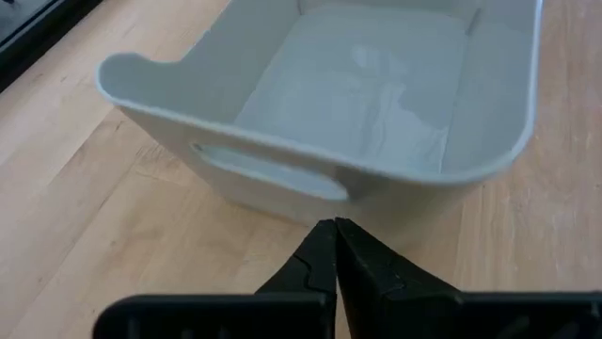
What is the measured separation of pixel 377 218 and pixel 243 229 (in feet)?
0.264

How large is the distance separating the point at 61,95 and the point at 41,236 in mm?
127

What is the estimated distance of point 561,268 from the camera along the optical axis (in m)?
0.132

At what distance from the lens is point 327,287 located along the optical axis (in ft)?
0.199

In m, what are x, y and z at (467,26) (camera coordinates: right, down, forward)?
(0.117, -0.104, 0.215)

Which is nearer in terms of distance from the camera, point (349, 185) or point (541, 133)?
point (349, 185)

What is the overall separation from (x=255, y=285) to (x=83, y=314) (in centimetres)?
8.7

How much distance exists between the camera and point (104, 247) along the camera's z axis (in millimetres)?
166

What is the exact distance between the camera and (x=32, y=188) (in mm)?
194

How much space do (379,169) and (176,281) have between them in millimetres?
126

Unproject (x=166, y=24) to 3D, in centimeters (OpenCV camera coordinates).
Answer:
(-12.5, -13.6, 27.5)

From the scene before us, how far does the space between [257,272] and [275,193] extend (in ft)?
0.158

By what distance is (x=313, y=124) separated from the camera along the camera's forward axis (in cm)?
18.7

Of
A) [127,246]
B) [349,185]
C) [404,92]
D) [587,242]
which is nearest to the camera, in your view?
[349,185]

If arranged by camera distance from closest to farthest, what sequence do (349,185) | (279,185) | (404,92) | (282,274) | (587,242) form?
(282,274)
(349,185)
(279,185)
(587,242)
(404,92)

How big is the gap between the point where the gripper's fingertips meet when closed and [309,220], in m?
0.036

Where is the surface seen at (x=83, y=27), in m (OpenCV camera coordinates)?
(-0.213, -0.141, 0.292)

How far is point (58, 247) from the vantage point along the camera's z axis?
170 millimetres

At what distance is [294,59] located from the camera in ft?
0.727

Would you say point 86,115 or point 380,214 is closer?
point 380,214

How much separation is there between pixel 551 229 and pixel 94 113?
0.960 ft

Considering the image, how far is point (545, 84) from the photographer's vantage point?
184mm

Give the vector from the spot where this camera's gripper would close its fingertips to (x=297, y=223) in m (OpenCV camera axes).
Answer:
(-0.013, 0.007, 0.049)

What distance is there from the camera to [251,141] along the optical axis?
0.083m

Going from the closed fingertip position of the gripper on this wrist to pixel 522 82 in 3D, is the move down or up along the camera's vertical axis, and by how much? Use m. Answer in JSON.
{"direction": "up", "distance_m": 0.046}

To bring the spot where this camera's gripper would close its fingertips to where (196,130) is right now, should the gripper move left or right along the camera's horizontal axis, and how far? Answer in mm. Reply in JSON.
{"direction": "left", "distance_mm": 43}
